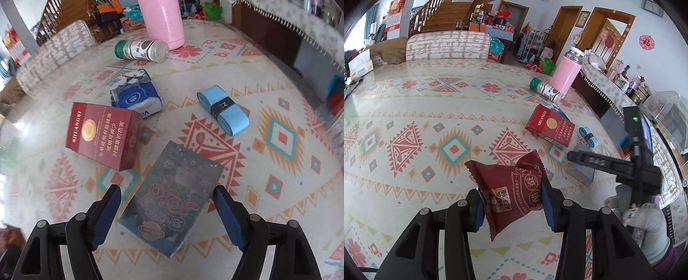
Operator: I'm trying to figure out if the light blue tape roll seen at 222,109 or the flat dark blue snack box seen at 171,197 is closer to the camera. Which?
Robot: the flat dark blue snack box
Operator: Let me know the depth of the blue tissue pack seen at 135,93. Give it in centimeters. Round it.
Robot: approx. 16 cm
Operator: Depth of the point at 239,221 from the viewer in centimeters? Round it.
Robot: approx. 7 cm
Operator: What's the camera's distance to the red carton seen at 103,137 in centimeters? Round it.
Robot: approx. 13 cm
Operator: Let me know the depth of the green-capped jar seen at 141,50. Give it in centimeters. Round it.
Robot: approx. 21 cm
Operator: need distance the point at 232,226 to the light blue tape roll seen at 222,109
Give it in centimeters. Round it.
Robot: approx. 11 cm
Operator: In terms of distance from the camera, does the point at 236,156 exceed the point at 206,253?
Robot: yes
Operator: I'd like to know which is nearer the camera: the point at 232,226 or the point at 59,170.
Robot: the point at 232,226
